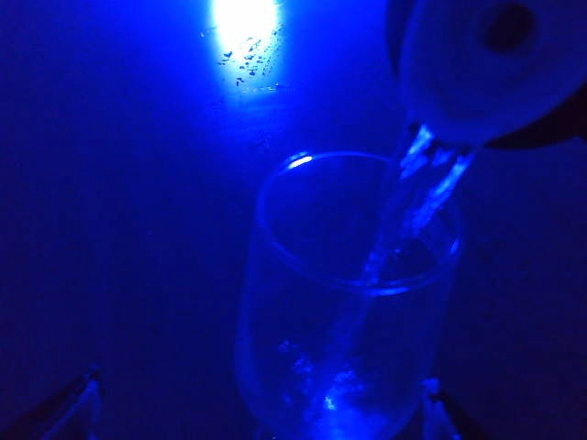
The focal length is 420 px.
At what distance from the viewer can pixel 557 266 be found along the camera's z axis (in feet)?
1.284

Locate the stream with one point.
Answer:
(413, 193)

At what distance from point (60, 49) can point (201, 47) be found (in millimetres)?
213

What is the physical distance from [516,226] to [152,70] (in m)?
0.527

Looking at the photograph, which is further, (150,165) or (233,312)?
(150,165)

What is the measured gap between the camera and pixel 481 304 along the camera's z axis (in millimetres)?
358

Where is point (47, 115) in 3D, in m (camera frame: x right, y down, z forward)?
(-0.315, -0.130, 0.519)

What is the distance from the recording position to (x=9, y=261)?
1.200 ft

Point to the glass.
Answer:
(353,302)

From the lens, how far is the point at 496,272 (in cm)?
38.2

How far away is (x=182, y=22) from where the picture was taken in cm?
73.6

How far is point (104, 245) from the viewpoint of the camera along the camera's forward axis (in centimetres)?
38.3

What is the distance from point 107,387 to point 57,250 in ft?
1.107

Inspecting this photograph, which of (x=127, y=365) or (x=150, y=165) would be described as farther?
(x=150, y=165)

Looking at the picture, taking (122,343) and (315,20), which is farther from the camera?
(315,20)

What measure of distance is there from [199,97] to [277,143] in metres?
0.147

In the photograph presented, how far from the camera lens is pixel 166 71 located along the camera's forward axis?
2.006 ft

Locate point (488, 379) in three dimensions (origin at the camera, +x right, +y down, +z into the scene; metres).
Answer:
(0.140, 0.118, 0.312)

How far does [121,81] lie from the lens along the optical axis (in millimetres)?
588
